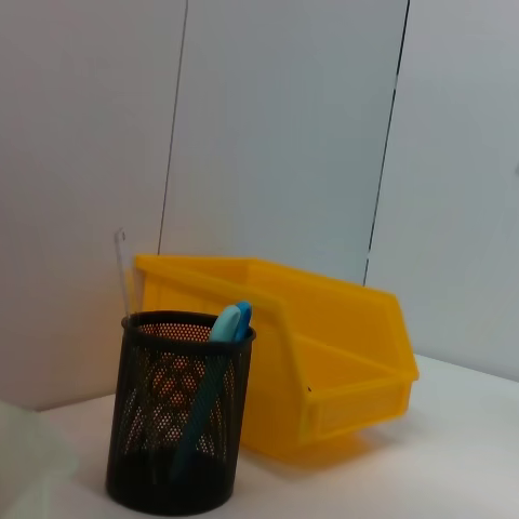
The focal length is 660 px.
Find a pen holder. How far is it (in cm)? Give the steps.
Position in the image: (173, 456)
Endpoints: (114, 407), (241, 420)
Apparent size = sqrt((241 - 114)^2 + (420 - 407)^2) = 128 px
Real size: about 7.6 cm
Depth = focal length * real size / apparent size = 660 * 7.6 / 128 = 39.2 cm
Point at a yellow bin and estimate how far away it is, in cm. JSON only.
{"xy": [334, 372], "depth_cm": 58.6}
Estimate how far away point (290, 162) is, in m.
0.738
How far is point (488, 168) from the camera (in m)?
0.850
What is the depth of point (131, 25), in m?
0.526
